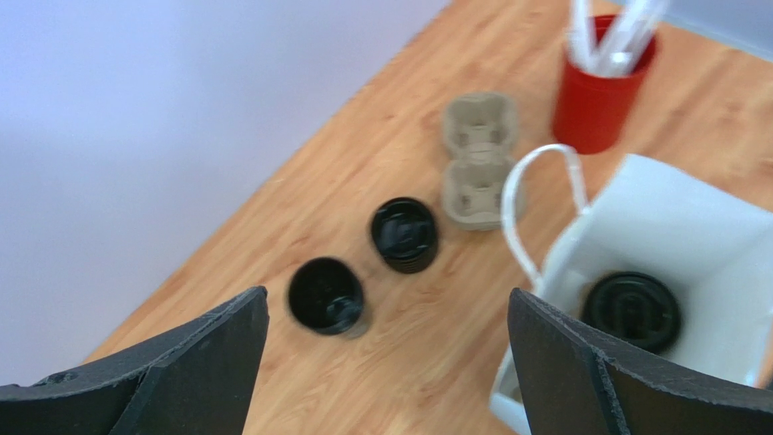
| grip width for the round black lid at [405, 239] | 0.082 metres |
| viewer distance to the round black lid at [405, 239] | 0.575 metres |
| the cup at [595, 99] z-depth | 0.531 metres |
